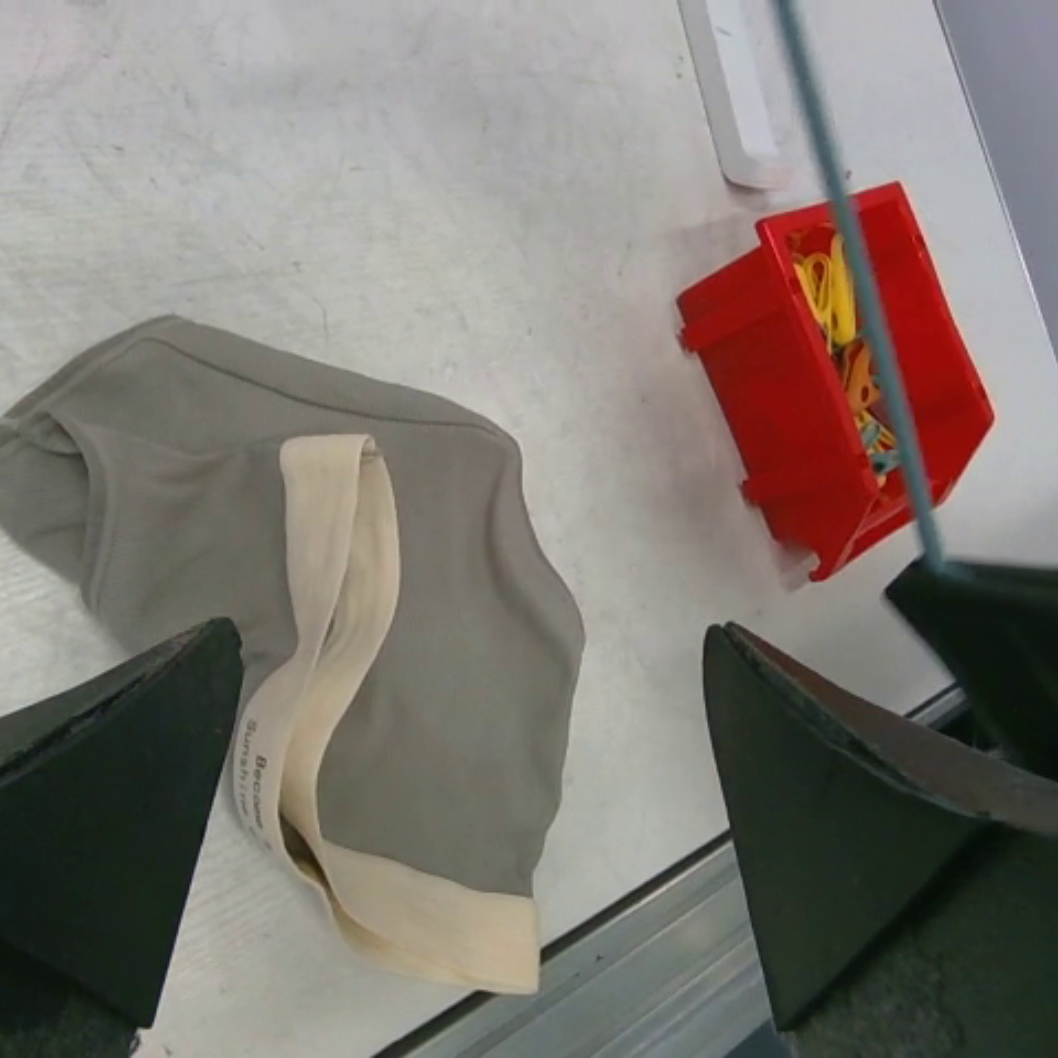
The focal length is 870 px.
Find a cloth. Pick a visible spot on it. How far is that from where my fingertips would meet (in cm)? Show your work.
Where the fingertips would meet: pixel (475, 638), depth ≈ 14.9 cm
Cloth: pixel (470, 644), depth ≈ 37.5 cm
Forward = object depth − fingertip depth = 37.5 − 14.9 = 22.6 cm
Right of the fingertips ≈ -1.0 cm
Down from the fingertips ≈ 2.8 cm
Total distance = √(forward² + right² + down²) = √(22.6² + (-1.0)² + 2.8²) = 22.8 cm
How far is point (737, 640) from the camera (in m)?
0.133
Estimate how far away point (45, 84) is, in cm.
33.1
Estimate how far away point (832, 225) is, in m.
0.447
